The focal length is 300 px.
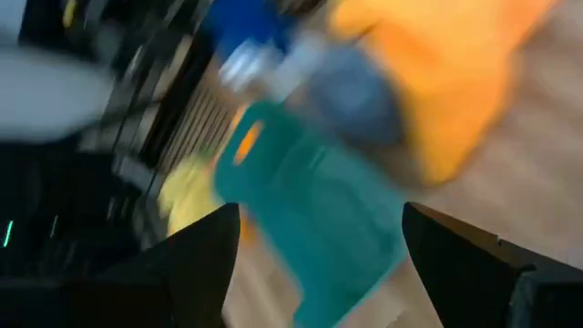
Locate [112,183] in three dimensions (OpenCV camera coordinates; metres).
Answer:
(-0.537, 0.056, 0.853)

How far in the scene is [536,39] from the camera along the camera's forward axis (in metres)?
0.312

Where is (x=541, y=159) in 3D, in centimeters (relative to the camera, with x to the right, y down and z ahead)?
(24.8, -0.5, 29.9)

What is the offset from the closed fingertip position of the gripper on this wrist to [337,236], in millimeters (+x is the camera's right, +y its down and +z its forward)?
(48, 87, 326)

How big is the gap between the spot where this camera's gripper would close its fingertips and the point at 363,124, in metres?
0.235

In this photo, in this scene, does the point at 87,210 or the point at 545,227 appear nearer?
the point at 545,227

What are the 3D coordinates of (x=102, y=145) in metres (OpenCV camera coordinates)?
(-0.484, -0.047, 0.729)

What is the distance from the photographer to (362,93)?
0.973 feet

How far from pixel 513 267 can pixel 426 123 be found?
266 millimetres

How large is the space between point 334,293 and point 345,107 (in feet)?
0.812

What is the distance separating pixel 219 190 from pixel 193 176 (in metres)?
0.113

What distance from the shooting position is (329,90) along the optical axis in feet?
0.991

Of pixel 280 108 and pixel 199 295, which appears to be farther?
pixel 280 108

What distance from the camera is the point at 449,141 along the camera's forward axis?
30.8cm

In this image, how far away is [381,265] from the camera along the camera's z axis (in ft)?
1.276

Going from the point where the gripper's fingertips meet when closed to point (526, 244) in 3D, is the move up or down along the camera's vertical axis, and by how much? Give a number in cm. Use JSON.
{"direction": "down", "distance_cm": 6.3}

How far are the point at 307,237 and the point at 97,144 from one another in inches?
23.12

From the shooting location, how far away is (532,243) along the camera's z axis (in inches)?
11.67

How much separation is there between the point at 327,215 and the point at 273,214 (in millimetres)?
86

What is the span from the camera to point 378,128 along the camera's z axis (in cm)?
34.1

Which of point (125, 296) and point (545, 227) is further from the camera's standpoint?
point (545, 227)

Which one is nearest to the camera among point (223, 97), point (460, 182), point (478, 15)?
point (478, 15)

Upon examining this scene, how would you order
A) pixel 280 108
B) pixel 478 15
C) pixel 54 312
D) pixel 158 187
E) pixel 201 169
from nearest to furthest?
pixel 54 312 < pixel 478 15 < pixel 280 108 < pixel 201 169 < pixel 158 187

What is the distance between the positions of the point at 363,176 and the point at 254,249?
26.0 centimetres

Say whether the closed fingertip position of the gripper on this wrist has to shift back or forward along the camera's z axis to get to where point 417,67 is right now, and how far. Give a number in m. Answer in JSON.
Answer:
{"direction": "forward", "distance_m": 0.179}

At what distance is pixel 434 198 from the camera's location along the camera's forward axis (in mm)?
361

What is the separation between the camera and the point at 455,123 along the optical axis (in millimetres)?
297
